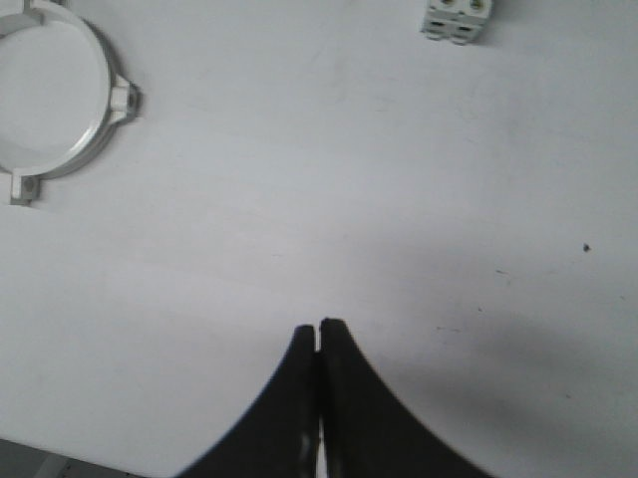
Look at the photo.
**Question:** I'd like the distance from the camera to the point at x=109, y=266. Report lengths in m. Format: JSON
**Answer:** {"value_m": 0.351}

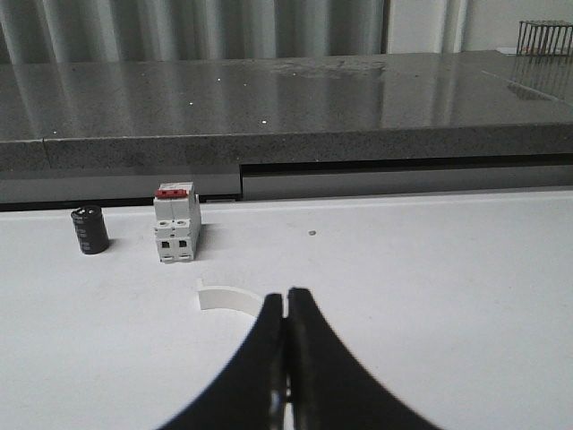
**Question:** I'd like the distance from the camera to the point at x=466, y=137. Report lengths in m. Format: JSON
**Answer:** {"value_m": 0.550}

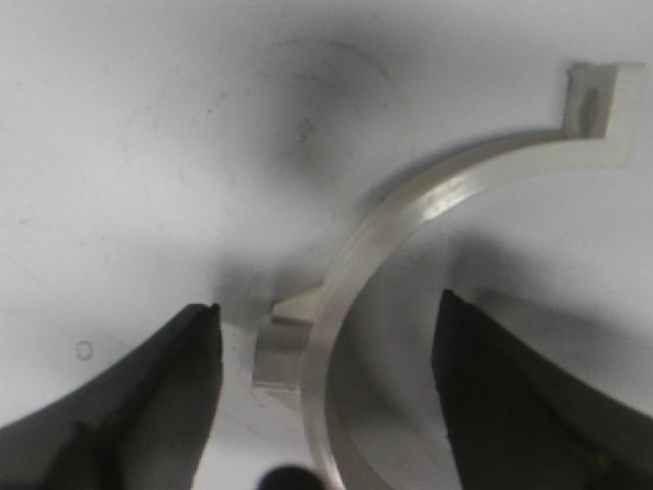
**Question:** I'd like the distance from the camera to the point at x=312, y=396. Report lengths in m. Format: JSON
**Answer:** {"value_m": 0.124}

